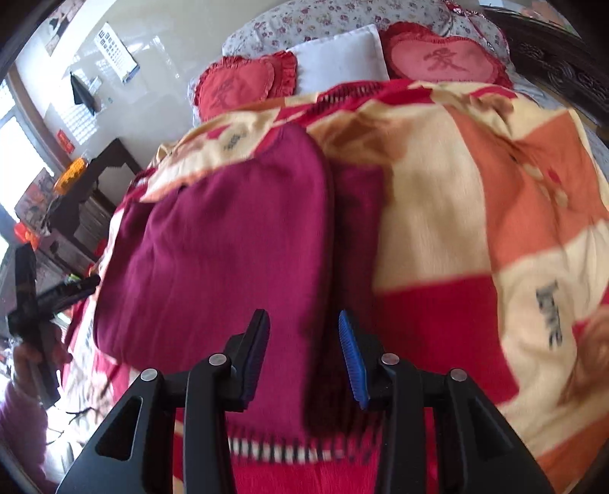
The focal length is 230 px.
How far is pixel 489,265 from me, looking through this camera? Tell me briefly.
The scene depth at pixel 489,265 is 149 millimetres.

How far is pixel 329,230 from me, looking through this camera? Tell me briefly.
The scene depth at pixel 329,230 is 154 millimetres.

How far is pixel 141,111 from me, looking through this camera? Tell me briefly.
The scene depth at pixel 141,111 is 1031 millimetres.

How far is pixel 367,138 from me, looking through this camera? Tell me briefly.
The scene depth at pixel 367,138 is 200 millimetres.

How far is pixel 231,124 from me, looking through this camera? Tell me briefly.
The scene depth at pixel 231,124 is 406 millimetres.

